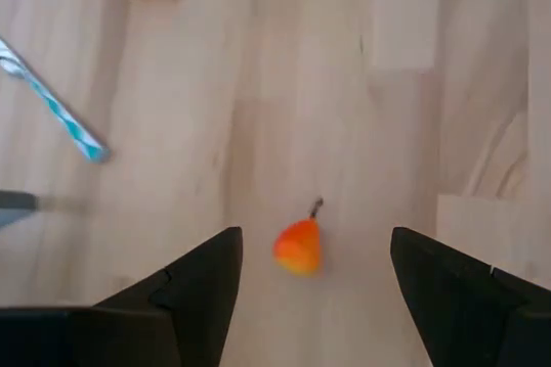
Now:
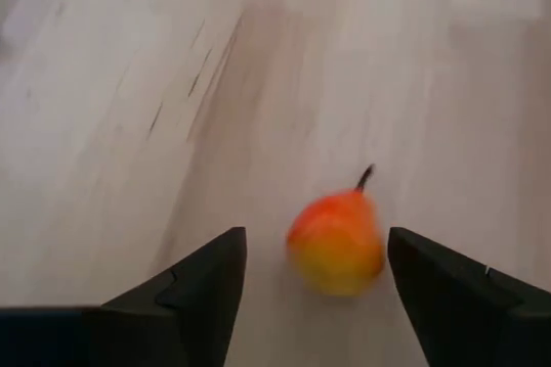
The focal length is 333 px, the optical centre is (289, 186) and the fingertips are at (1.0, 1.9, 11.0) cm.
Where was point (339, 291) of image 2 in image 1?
[302, 277]
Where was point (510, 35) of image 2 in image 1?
[411, 84]
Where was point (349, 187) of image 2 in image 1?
[306, 217]
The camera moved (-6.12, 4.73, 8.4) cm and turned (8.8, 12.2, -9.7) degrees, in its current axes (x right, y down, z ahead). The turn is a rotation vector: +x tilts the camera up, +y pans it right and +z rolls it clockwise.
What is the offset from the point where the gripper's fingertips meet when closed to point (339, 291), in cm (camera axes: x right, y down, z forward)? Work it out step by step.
In image 1: (302, 277)
Lens distortion: small
With the camera's turn undone = (302, 277) rotated by (-8.8, -12.2, 9.7) degrees = (208, 332)
Parallax in x = 208 - 339 = -131 px
Pixels from centre = 208 - 289 = -81 px
Depth = (focal length * move right - pixels from centre * move ahead) / parallax = (333 * (-6.12) - (-81) * 8.4) / (-131) = (-2037.96 - (-680.4)) / (-131) = -1357.56 / (-131) = 10.4 cm
Right of the camera = (x - centre x) * depth / focal length = (339 - 289) * 10.4 / 333 = 1.6 cm
Down from the camera = (y - centre y) * depth / focal length = (291 - 186) * 10.4 / 333 = 3.3 cm
From the fingertips = (right, down, depth) - fingertips = (1.6, 3.3, 10.4) - (1.0, 1.9, 11.0) = (0.6, 1.4, -0.6) cm
Between the fingers? maybe
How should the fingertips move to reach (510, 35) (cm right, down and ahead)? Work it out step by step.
In image 1: (411, 84)
Lens distortion: small
With the camera's turn undone = (411, 84) rotated by (-8.8, -12.2, 9.7) degrees = (343, 156)
Parallax in x = 343 - 510 = -167 px
Pixels from centre = 343 - 289 = 54 px
Depth = (focal length * move right - pixels from centre * move ahead) / parallax = (333 * (-6.12) - 54 * 8.4) / (-167) = (-2037.96 - 453.6) / (-167) = -2491.56 / (-167) = 14.9 cm
Right of the camera ~ 10.0 cm
Down from the camera ~ -6.9 cm
From the fingertips = (right, down, depth) - fingertips = (10.0, -6.9, 14.9) - (1.0, 1.9, 11.0) = (9.0, -8.8, 3.9) cm
Between the fingers? no
